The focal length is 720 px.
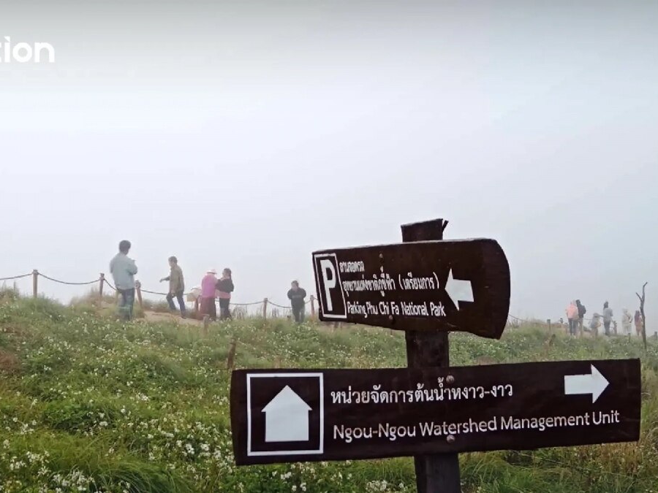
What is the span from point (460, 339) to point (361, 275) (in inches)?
514

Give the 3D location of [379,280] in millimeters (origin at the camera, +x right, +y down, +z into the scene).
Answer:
(229, 155, 3334)

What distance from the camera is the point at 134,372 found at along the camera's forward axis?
30.5 ft

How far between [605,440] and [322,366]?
360 inches

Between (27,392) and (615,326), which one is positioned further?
(615,326)

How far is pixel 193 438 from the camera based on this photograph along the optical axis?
246 inches

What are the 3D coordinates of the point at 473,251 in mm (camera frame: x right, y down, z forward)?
(560, 20, 2835)

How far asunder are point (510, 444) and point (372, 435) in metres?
0.58

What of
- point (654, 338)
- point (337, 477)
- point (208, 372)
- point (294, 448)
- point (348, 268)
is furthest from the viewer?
point (654, 338)

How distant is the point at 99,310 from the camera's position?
15.9 m

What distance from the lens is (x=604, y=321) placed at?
24140 mm

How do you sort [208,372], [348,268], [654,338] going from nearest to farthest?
[348,268] → [208,372] → [654,338]

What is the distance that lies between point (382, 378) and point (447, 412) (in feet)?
1.01

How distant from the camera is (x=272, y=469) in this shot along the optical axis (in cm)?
550

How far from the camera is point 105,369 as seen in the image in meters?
9.34

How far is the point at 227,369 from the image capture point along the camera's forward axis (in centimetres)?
1087

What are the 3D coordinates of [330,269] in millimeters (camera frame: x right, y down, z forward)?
(9, 118, 3739)

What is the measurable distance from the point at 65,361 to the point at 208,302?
852 cm

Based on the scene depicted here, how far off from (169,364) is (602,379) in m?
7.64

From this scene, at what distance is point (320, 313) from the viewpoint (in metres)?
3.89

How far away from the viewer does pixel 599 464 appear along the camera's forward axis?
6610 mm

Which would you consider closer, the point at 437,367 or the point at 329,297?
the point at 437,367

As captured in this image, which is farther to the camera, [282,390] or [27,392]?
[27,392]
